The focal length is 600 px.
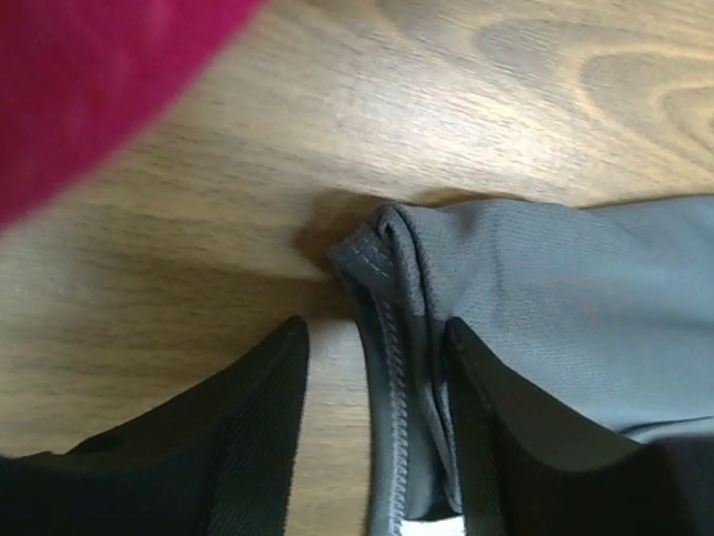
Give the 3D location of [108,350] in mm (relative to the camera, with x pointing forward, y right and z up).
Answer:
(140, -56, -19)

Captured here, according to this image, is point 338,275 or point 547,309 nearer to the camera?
point 338,275

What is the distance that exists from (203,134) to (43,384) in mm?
66

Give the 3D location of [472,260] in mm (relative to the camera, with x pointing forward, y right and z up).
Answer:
(158, 31, 2)

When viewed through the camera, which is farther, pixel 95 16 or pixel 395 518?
pixel 395 518

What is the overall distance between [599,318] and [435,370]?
61 millimetres

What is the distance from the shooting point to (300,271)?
0.495 ft

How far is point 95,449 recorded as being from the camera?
7.4 centimetres

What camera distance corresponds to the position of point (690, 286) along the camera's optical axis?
0.19 meters

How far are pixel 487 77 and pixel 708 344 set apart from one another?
12.8 cm

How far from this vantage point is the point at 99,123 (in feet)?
0.40

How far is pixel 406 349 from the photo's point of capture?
15.9 cm

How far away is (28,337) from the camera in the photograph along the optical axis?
0.13 m

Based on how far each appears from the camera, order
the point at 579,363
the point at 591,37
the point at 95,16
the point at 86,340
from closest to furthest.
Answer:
the point at 95,16 → the point at 86,340 → the point at 591,37 → the point at 579,363

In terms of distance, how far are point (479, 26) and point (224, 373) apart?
105 mm

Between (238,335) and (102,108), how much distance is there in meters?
0.06

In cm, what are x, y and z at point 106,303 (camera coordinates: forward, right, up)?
(13.7, -5.5, -0.8)

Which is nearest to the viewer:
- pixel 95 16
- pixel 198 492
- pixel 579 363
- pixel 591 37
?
pixel 198 492

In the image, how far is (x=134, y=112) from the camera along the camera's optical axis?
5.00 inches

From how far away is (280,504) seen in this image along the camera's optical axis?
110 mm

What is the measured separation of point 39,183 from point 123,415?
57mm

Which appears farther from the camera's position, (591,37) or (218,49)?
(591,37)

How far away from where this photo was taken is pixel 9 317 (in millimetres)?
131
